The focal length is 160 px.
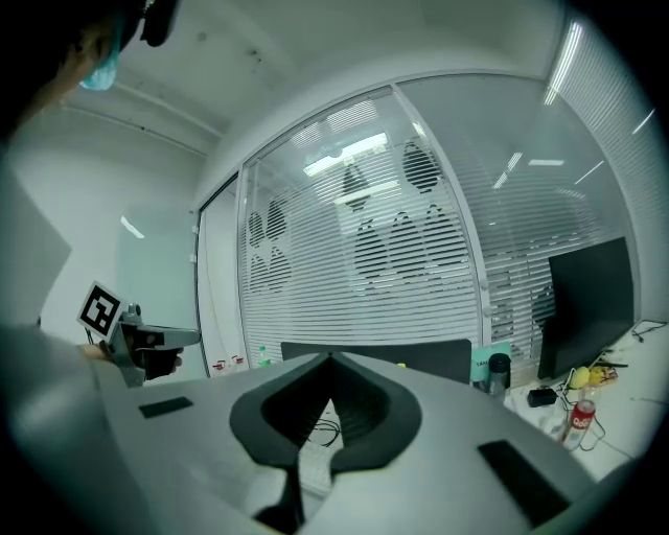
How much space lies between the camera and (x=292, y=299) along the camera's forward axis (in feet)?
2.60

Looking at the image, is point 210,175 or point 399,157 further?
point 210,175

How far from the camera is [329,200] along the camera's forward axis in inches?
29.23

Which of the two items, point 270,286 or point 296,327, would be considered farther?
point 270,286

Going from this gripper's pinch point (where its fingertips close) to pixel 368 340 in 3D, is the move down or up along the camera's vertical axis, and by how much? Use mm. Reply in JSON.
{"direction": "down", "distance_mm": 218}

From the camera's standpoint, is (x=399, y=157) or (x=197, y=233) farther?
(x=197, y=233)

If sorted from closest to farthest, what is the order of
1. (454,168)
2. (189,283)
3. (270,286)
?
(454,168)
(270,286)
(189,283)

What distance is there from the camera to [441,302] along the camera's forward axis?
1.653 feet

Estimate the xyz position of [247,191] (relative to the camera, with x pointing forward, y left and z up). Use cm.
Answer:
(103.0, 65.7, 62.0)

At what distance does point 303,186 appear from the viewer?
0.81 metres

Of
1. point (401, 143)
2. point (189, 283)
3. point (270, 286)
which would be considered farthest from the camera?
point (189, 283)

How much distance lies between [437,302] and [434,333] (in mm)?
116

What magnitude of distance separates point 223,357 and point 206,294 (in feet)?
2.69

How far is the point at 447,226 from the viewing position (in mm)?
513

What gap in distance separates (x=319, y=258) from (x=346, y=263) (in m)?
0.14

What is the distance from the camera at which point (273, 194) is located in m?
0.91

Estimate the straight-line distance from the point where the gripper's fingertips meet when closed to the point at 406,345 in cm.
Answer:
49.1

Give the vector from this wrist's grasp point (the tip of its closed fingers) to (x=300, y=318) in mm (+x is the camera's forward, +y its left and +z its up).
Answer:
(653, 160, -170)

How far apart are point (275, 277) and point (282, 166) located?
2.364 ft

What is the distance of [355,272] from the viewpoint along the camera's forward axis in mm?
667

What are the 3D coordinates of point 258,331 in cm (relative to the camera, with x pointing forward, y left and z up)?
(87.4, 45.7, -35.4)

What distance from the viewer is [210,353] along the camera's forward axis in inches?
54.37

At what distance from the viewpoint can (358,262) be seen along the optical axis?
666mm

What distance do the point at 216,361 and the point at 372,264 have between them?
2.07 m

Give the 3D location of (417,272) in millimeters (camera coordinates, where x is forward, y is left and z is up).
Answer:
(558, -317, 5)

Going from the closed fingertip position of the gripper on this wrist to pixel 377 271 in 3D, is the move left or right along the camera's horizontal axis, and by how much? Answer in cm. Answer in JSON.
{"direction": "right", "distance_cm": 18.5}

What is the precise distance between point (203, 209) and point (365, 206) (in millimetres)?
1835
